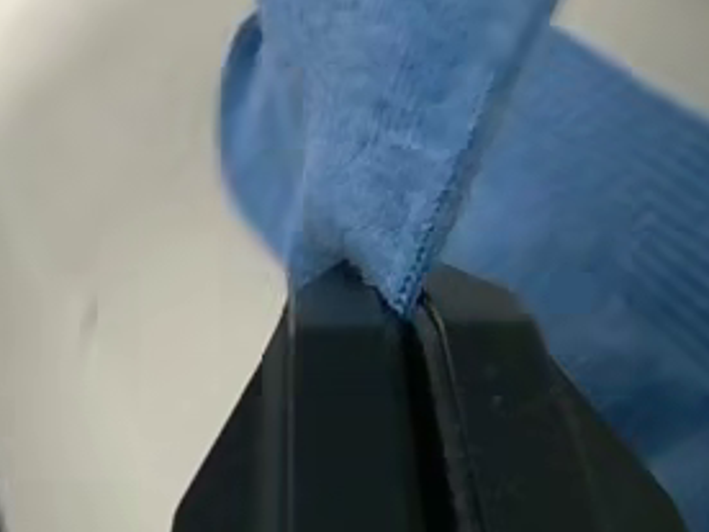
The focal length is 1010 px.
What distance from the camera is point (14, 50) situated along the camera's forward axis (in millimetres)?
374

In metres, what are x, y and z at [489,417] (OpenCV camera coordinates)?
(0.009, 0.010, 0.068)

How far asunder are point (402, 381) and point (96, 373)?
0.642 ft

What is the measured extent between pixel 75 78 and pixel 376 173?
0.273 metres

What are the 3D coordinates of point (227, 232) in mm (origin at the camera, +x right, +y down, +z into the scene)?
(-32, -8, 250)

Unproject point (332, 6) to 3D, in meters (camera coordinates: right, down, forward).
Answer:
(-0.002, -0.025, 0.096)

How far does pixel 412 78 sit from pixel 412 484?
35mm

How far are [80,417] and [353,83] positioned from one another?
0.593 feet

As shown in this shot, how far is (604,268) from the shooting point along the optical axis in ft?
0.560

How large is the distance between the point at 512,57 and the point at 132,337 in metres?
0.193

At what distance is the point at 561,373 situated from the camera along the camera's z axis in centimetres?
7.2

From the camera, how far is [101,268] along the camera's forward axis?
0.899ft

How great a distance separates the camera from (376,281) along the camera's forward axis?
0.082 meters

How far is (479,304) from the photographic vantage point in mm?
77

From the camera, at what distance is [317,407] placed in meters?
0.068

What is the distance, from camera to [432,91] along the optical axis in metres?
0.080

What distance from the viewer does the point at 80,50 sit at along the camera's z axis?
342 millimetres

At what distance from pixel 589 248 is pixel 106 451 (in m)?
0.127
